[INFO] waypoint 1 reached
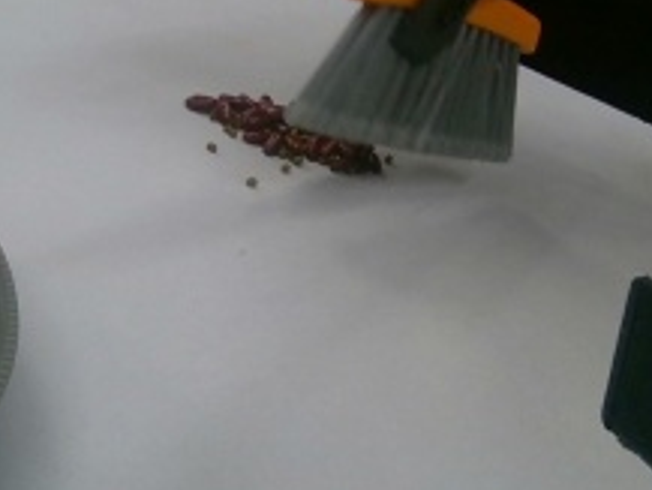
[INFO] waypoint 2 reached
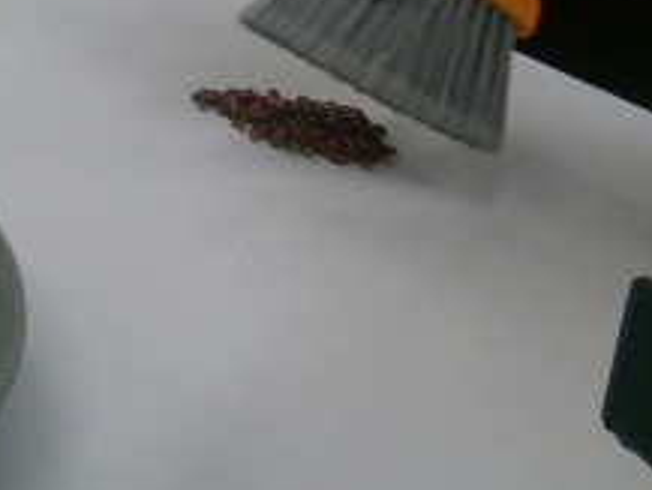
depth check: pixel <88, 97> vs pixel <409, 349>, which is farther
pixel <88, 97>
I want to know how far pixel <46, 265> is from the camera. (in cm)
22.1
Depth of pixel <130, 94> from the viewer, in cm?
34.0
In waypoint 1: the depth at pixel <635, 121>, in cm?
59.1
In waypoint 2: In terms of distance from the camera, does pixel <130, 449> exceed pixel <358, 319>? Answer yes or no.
No.
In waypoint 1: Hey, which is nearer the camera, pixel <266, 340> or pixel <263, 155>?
pixel <266, 340>
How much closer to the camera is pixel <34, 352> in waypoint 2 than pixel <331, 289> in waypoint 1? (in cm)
8.2
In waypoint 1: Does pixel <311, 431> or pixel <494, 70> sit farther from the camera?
pixel <494, 70>
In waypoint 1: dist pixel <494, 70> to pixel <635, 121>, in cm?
30.5
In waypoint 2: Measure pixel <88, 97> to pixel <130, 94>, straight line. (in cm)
2.4
